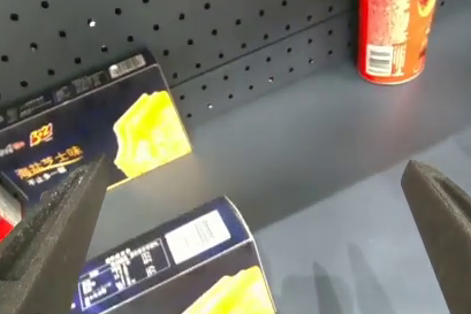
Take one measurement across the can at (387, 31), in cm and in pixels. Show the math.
Physical size: about 6.4 cm
Endpoints: (359, 31), (428, 33)
Size in the image = sqrt((428 - 359)^2 + (33 - 31)^2) = 69 px
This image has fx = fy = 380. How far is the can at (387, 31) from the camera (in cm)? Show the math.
Distance = focal length * physical size / size in the image = 380 * 6.4 / 69 = 35.2 cm
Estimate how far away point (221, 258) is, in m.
0.193
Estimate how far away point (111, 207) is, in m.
0.372
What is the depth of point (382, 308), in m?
0.261
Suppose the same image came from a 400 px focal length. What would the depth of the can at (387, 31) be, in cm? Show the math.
Distance = focal length * physical size / size in the image = 400 * 6.4 / 69 = 37.1 cm
